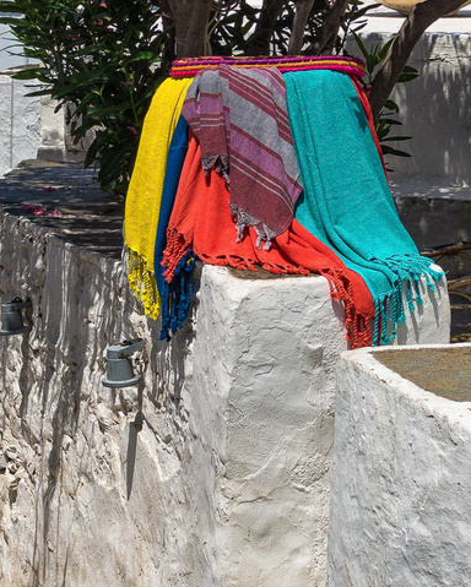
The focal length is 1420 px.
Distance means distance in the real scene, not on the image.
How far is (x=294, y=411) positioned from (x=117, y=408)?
1307 millimetres

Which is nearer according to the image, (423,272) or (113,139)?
(423,272)

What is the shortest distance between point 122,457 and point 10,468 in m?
2.13

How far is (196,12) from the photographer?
20.4ft

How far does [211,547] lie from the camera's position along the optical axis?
4.44 metres

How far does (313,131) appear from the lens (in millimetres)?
4695

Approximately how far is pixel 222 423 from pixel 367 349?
2.37 feet

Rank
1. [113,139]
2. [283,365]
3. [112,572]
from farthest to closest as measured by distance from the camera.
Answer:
[113,139] > [112,572] > [283,365]

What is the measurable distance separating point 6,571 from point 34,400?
115cm

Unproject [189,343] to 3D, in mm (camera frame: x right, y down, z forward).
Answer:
(-151, 165, 4657)

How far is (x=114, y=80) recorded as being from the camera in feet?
21.6

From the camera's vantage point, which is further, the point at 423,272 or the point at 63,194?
the point at 63,194

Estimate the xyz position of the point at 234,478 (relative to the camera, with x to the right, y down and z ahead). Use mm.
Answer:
(-2, 565, 4326)

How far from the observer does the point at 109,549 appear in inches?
224

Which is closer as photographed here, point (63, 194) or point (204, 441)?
point (204, 441)

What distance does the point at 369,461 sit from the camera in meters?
3.43

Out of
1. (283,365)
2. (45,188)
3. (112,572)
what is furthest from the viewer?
(45,188)

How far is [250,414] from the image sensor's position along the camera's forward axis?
4.29 m

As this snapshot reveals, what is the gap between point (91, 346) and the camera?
19.2 feet

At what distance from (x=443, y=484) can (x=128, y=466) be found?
2.49 meters

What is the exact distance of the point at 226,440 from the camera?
4.29 m

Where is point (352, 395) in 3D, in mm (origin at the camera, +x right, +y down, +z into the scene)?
(290, 253, 3535)

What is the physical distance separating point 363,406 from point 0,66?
49.6 ft
